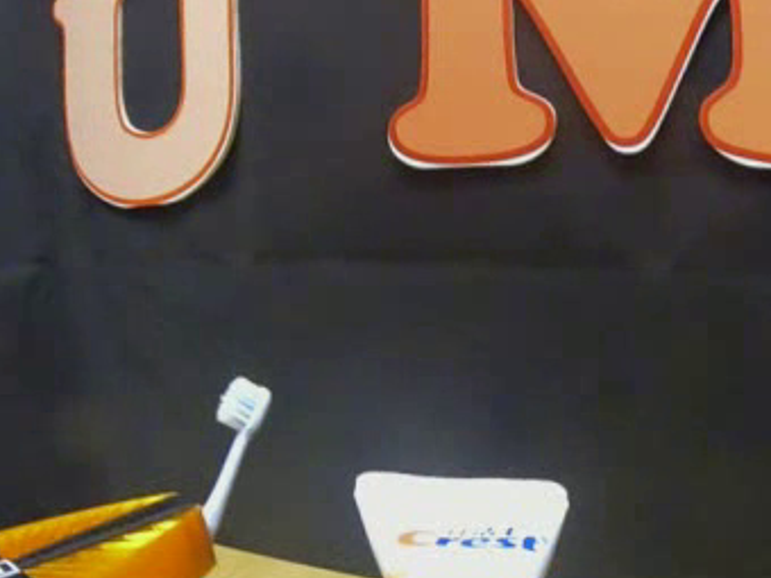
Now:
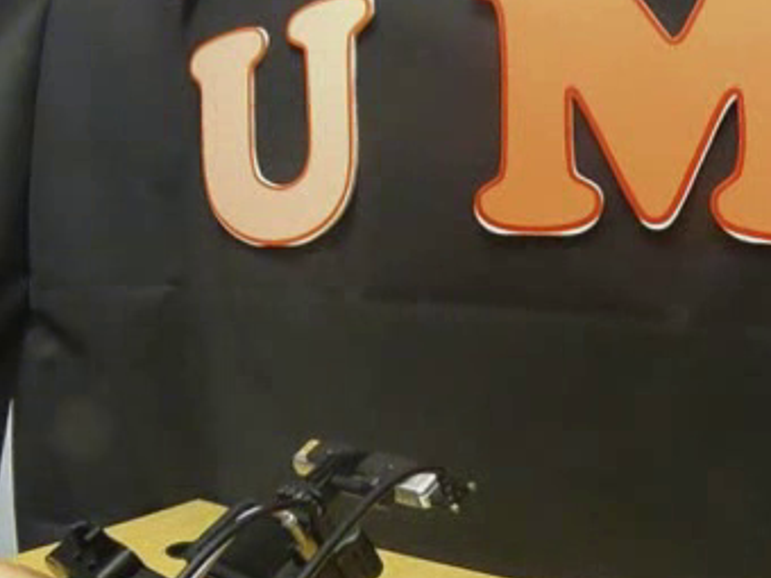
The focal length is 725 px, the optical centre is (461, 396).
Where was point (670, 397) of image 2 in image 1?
[651, 368]
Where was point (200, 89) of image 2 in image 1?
[63, 32]
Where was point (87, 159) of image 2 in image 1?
out of view
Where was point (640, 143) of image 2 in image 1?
[603, 47]
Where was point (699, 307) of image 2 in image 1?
[683, 253]
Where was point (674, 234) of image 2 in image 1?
[651, 160]
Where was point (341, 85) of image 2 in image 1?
[221, 5]
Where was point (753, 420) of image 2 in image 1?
[759, 392]
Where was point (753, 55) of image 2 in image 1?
out of view
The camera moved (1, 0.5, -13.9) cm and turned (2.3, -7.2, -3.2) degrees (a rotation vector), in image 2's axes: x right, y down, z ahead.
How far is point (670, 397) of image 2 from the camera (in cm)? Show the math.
Same point in image 1: (651, 368)
Lens distortion: small
Without the rotation = (651, 368) rotated by (-2.3, 7.2, 3.2) degrees = (753, 410)
Disparity in x = 753 − 670 = 83 px
Pixels from centre = 753 − 461 = 292 px
Depth = (focal length × move right − pixels from centre × move ahead) ÷ disparity = (725 × 1 − 292 × (-13.9)) ÷ 83 = (725 − (-4058.8)) ÷ 83 = 4783.8 ÷ 83 = 57.6 cm
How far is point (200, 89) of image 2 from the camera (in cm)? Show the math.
Same point in image 1: (63, 32)
Lens distortion: too large to triangulate
Depth by eye ≈ 78.0 cm
